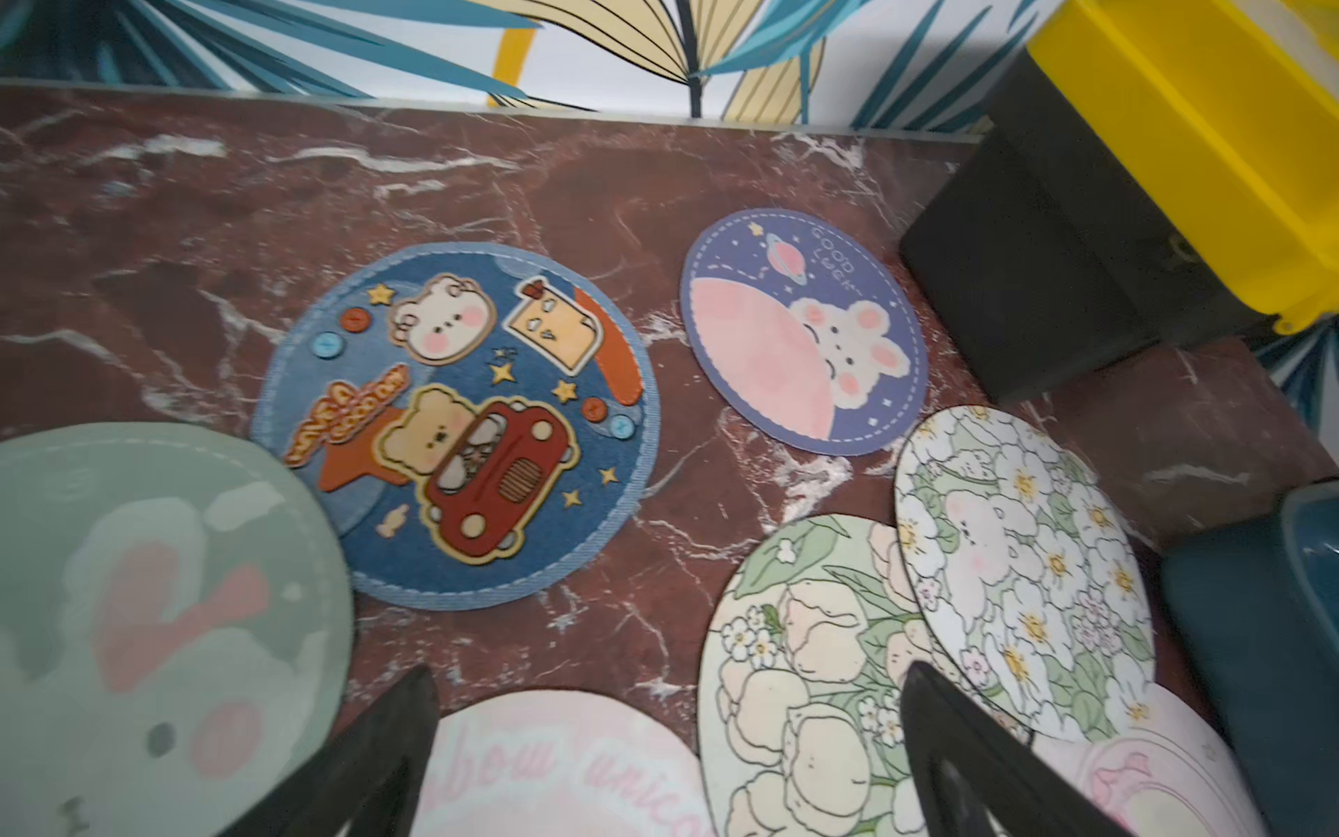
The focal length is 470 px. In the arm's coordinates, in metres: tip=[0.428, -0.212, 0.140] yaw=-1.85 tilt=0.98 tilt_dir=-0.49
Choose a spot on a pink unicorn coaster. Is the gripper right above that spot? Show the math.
Pink unicorn coaster: pixel (558, 768)
Where the gripper would land: (583, 677)
Gap right in the image ≈ -0.008 m
Gap up in the image ≈ -0.030 m
Image right, in the arm's axes = (cos(yaw), sin(yaw)) = (cos(-1.85), sin(-1.85)) = (-0.276, -0.961)
Image up, in the arm's axes = (-sin(yaw), cos(yaw)) = (0.961, -0.276)
Move = gap right × image right + gap up × image up = -0.008 × (-0.276, -0.961) + (-0.030) × (0.961, -0.276) = (-0.027, 0.016) m
Target = tip + move = (0.428, -0.212) + (-0.027, 0.016) = (0.401, -0.196) m
Length of the move = √((-0.027)² + 0.016²) = 0.031 m
Lined up (within 0.02 m)? 0.031 ≥ 0.02, so no
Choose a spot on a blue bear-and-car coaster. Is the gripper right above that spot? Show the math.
Blue bear-and-car coaster: pixel (457, 434)
Where the gripper would land: (583, 677)
Gap right in the image ≈ -0.068 m
Gap up in the image ≈ 0.095 m
Image right, in the arm's axes = (cos(yaw), sin(yaw)) = (cos(-1.85), sin(-1.85)) = (-0.276, -0.961)
Image up, in the arm's axes = (-sin(yaw), cos(yaw)) = (0.961, -0.276)
Move = gap right × image right + gap up × image up = -0.068 × (-0.276, -0.961) + 0.095 × (0.961, -0.276) = (0.110, 0.039) m
Target = tip + move = (0.428, -0.212) + (0.110, 0.039) = (0.538, -0.173) m
Length of the move = √(0.110² + 0.039²) = 0.117 m
Lined up (within 0.02 m)? 0.117 ≥ 0.02, so no
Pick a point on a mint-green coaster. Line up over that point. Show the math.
Mint-green coaster: pixel (145, 579)
Where the gripper would land: (583, 677)
Gap right in the image ≈ -0.164 m
Gap up in the image ≈ 0.030 m
Image right, in the arm's axes = (cos(yaw), sin(yaw)) = (cos(-1.85), sin(-1.85)) = (-0.276, -0.961)
Image up, in the arm's axes = (-sin(yaw), cos(yaw)) = (0.961, -0.276)
Move = gap right × image right + gap up × image up = -0.164 × (-0.276, -0.961) + 0.030 × (0.961, -0.276) = (0.074, 0.149) m
Target = tip + move = (0.428, -0.212) + (0.074, 0.149) = (0.502, -0.063) m
Length of the move = √(0.074² + 0.149²) = 0.166 m
Lined up before the move (within 0.02 m)? 0.166 ≥ 0.02, so no
